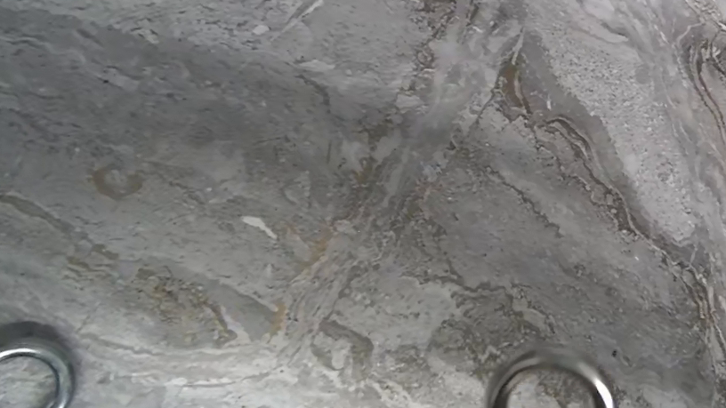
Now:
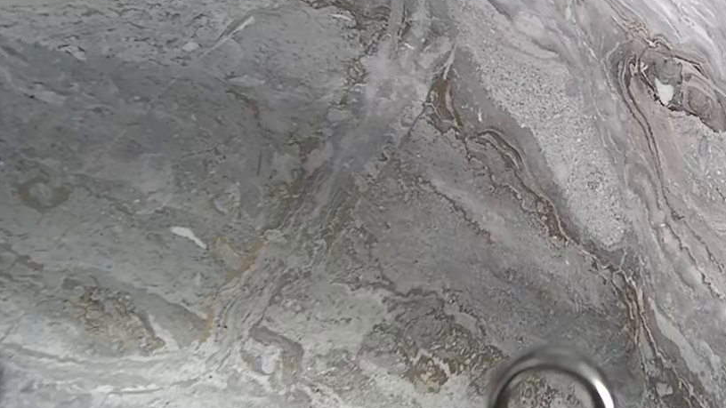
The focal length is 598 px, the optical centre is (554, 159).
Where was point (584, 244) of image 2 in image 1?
[653, 238]
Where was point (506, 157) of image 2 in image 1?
[575, 147]
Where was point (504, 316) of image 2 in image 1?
[572, 313]
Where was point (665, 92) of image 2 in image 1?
out of view
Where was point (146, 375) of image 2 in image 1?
[218, 368]
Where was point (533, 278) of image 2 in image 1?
[602, 274]
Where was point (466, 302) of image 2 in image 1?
[535, 298]
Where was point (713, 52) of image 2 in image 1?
out of view
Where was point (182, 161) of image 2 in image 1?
[253, 149]
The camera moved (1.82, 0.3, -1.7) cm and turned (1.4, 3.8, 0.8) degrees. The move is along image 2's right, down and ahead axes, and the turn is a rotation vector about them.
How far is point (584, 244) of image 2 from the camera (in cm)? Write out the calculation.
Match in image 1: (653, 238)
Lens distortion: small
Without the rotation = (653, 238) rotated by (-1.4, -3.8, -0.8) degrees = (614, 251)
Disparity in x = 614 - 584 = 30 px
Pixels from centre = 614 - 554 = 60 px
Depth = (focal length * move right - pixels from centre * move ahead) / disparity = (598 * 1.82 - 60 * (-1.7)) / 30 = (1088.36 - (-102)) / 30 = 1190.36 / 30 = 39.7 cm
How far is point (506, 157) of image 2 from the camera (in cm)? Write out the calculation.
Match in image 1: (575, 147)
Lens distortion: small
Without the rotation = (575, 147) rotated by (-1.4, -3.8, -0.8) degrees = (535, 162)
Disparity in x = 535 - 506 = 29 px
Pixels from centre = 535 - 554 = -19 px
Depth = (focal length * move right - pixels from centre * move ahead) / disparity = (598 * 1.82 - (-19) * (-1.7)) / 29 = (1088.36 - 32.3) / 29 = 1056.06 / 29 = 36.4 cm
